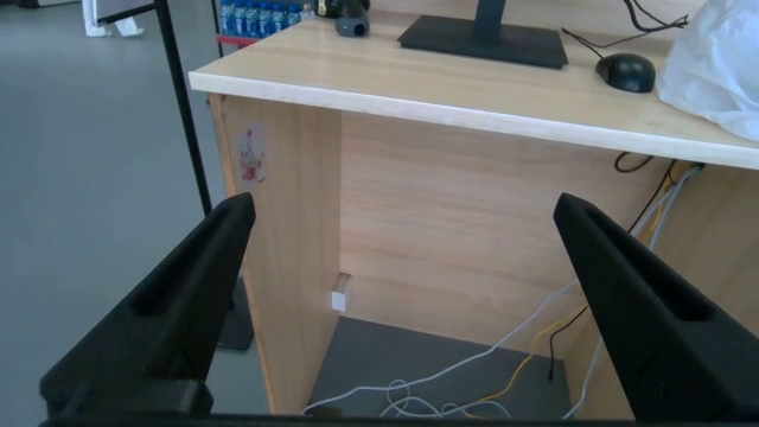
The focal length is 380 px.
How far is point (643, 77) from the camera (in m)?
0.436
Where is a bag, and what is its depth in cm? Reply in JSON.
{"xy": [707, 82], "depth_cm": 37.1}
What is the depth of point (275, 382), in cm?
82.7
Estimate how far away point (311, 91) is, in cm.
37.7
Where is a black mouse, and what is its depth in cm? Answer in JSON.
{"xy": [625, 70], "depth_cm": 44.4}
